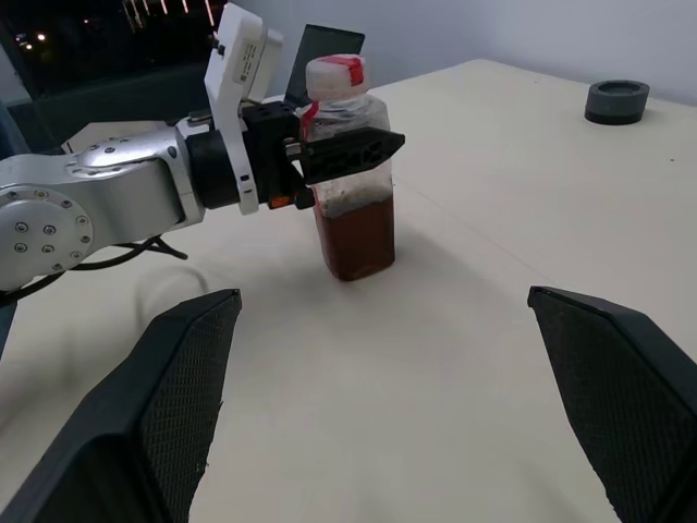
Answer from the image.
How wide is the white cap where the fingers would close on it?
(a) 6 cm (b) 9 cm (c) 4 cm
c
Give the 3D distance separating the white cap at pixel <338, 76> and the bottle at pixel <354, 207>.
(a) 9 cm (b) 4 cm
a
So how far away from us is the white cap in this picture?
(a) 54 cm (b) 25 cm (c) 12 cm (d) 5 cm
b
